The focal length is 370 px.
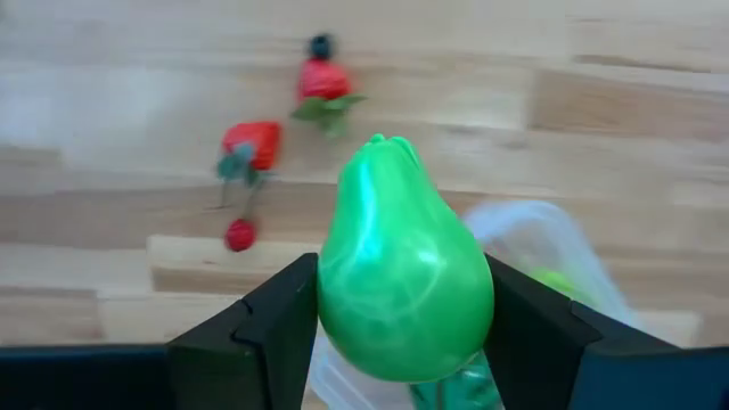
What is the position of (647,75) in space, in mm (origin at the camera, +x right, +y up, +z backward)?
(183, 87, -238)

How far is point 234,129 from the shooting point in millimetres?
223

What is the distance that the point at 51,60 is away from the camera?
21.4 centimetres

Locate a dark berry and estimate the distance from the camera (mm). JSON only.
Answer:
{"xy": [321, 46], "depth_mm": 217}

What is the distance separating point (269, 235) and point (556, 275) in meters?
0.216

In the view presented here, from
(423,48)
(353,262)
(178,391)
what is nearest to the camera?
(178,391)

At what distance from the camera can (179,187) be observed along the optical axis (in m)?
0.241

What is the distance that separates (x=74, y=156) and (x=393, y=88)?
0.679 ft

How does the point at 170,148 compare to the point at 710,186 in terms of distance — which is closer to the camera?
the point at 170,148

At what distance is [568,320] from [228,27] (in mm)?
228

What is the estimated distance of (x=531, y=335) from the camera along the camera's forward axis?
0.242 feet

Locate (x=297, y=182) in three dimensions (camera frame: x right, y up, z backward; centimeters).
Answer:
(-4.6, 1.7, -24.5)

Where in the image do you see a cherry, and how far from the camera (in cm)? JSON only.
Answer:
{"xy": [239, 234], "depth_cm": 24.2}

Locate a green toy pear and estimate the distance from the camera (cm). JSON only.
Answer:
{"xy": [404, 273], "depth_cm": 8.2}

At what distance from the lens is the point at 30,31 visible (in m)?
0.209

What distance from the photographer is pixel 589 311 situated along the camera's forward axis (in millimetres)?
71

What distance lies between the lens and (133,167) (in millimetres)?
236

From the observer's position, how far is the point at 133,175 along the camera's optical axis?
0.779 ft

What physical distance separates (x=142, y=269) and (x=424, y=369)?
244mm

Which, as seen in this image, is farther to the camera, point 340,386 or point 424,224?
point 340,386
